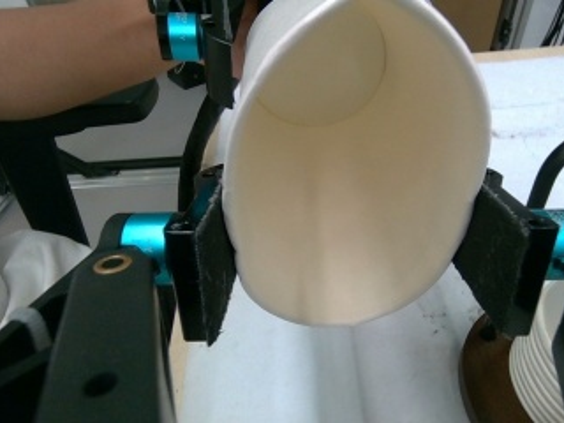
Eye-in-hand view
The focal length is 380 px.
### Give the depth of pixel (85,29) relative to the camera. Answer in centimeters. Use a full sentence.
From where the picture was taken, pixel (85,29) is about 29.2 cm away.

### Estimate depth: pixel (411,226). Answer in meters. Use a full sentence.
Along the camera's viewing axis, pixel (411,226) is 0.111 m out.

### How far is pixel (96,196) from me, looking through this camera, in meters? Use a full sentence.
The camera is separated from pixel (96,196) by 1.563 m.

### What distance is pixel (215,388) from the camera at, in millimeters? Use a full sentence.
In camera coordinates, pixel (215,388) has a depth of 207 mm.

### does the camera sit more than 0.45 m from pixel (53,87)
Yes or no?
no

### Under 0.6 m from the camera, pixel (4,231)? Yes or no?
no

